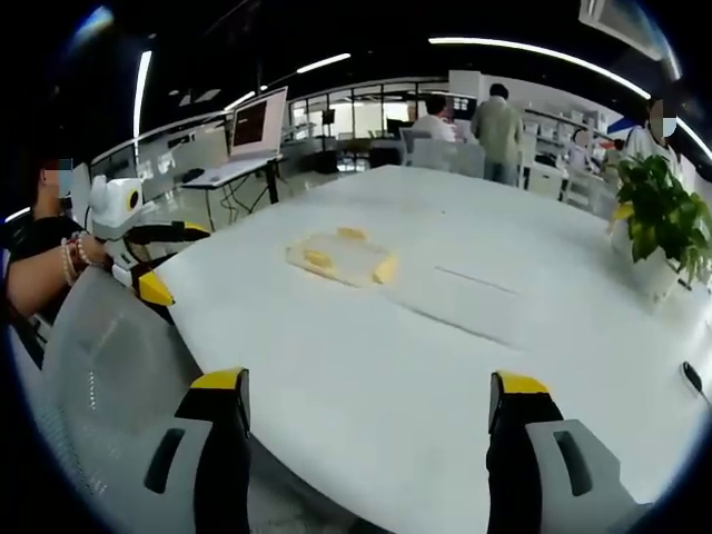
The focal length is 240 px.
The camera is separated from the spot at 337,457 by 15.0 centimetres.
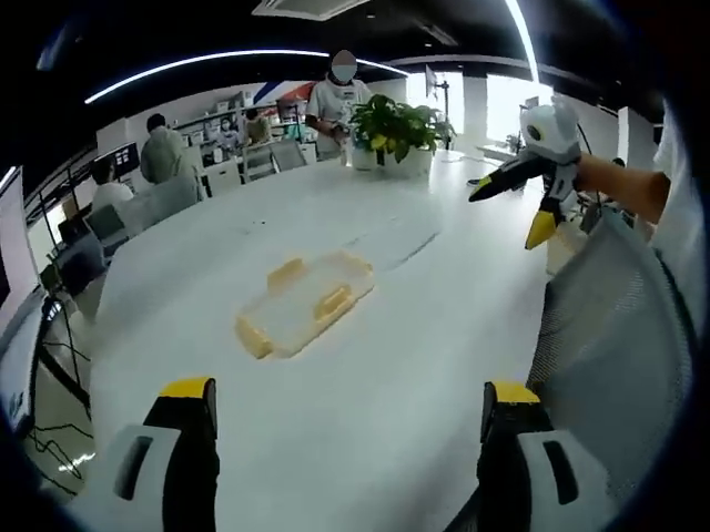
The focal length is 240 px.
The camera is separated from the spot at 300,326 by 26.4 centimetres.
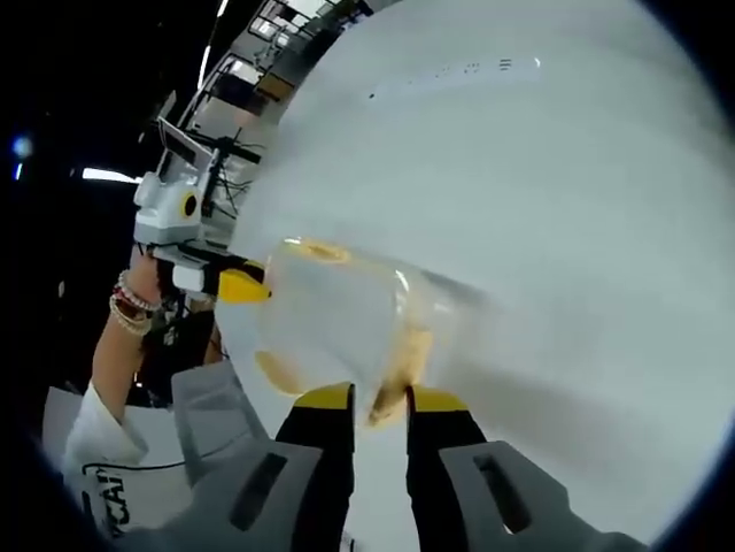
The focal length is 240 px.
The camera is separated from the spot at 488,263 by 16.5 centimetres.
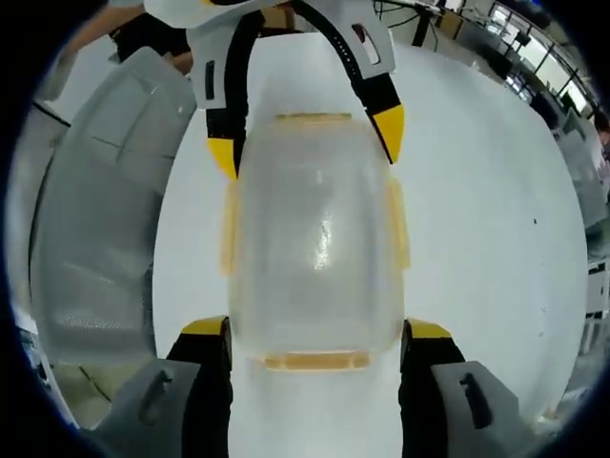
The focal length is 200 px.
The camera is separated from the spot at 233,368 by 16.1 centimetres.
